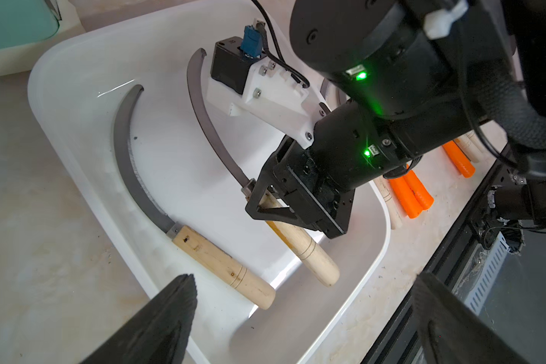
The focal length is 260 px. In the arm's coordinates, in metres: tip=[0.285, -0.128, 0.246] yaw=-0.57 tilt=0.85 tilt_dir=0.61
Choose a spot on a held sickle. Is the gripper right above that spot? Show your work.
Held sickle: pixel (313, 254)
Where the gripper would land: (223, 249)
Offset right in the image ≈ 0.078 m
Offset up in the image ≈ -0.002 m
Image right, in the arm's axes = (cos(yaw), sin(yaw)) = (cos(-0.57), sin(-0.57)) = (0.842, -0.540)
Image up, in the arm's axes = (-sin(yaw), cos(yaw)) = (0.540, 0.842)
Move = offset right × image right + offset up × image up = 0.078 × (0.842, -0.540) + (-0.002) × (0.540, 0.842) = (0.065, -0.044) m
Target = tip + move = (0.285, -0.128) + (0.065, -0.044) = (0.350, -0.172) m
Distance to move = √(0.065² + (-0.044)²) = 0.078 m
Lined up (within 0.02 m)? 0.078 ≥ 0.02, so no
